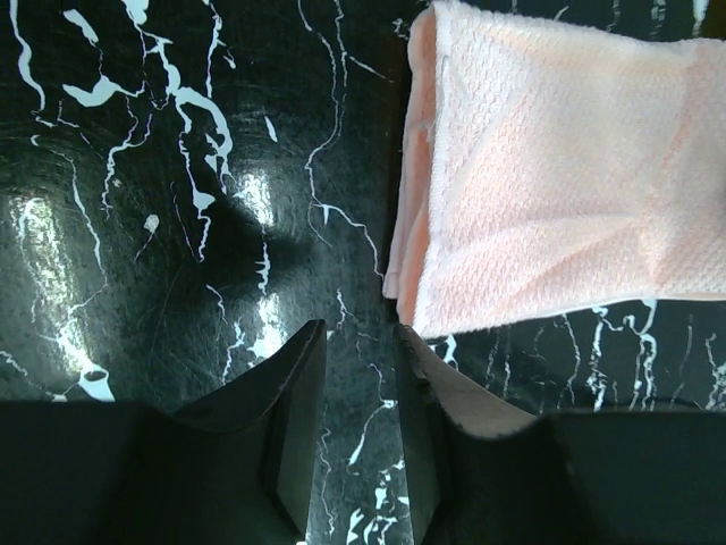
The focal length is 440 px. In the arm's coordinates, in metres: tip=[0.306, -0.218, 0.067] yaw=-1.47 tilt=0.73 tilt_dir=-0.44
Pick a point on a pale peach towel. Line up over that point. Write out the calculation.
Pale peach towel: pixel (563, 181)
Where the gripper would land: (306, 288)
Error right in the picture ≈ 0.130 m
Error up in the picture ≈ 0.048 m
Picture right, in the arm's axes = (cos(yaw), sin(yaw)) = (cos(-1.47), sin(-1.47)) = (0.101, -0.995)
Picture up, in the arm's axes = (-sin(yaw), cos(yaw)) = (0.995, 0.101)
Move = error right × picture right + error up × picture up = 0.130 × (0.101, -0.995) + 0.048 × (0.995, 0.101) = (0.061, -0.125) m
Target = tip + move = (0.306, -0.218) + (0.061, -0.125) = (0.367, -0.343) m
Length of the move = √(0.061² + (-0.125)²) = 0.139 m
Lined up already (within 0.02 m)? 0.139 ≥ 0.02, so no
